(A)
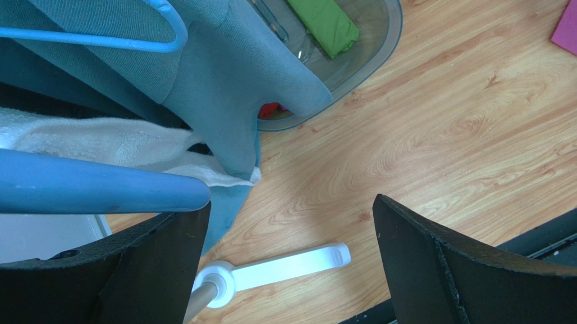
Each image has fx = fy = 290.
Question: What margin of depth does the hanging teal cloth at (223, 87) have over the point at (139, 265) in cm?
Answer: 12 cm

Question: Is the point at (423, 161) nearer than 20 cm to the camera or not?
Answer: No

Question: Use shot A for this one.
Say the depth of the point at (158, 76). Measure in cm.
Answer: 14 cm

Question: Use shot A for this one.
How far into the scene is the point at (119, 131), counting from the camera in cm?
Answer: 14 cm

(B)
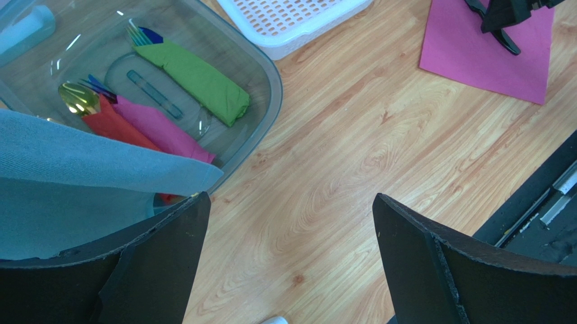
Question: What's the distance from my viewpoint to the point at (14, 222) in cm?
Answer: 15 cm

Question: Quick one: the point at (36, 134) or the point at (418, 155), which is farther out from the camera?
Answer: The point at (418, 155)

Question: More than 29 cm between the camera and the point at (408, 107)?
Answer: Yes

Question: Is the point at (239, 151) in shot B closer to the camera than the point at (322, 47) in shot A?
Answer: Yes

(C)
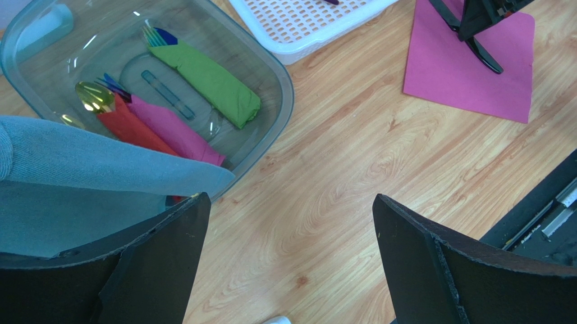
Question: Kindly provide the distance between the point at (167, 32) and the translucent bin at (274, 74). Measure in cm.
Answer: 22 cm

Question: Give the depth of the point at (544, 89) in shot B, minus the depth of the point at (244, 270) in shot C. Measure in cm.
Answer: 6 cm

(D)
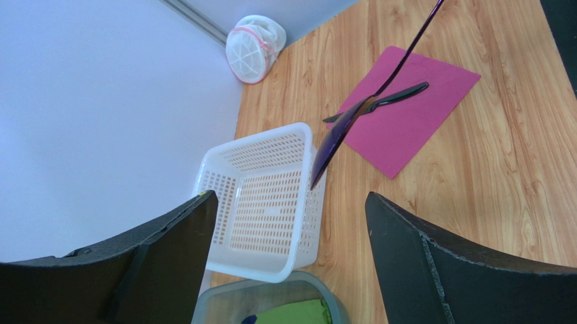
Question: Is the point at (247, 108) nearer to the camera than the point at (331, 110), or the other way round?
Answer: The point at (331, 110)

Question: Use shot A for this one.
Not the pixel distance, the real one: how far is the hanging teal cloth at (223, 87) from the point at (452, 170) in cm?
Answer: 35 cm

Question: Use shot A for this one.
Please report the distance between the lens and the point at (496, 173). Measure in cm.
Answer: 40 cm

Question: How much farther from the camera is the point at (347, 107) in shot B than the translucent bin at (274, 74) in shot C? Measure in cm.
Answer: 6 cm

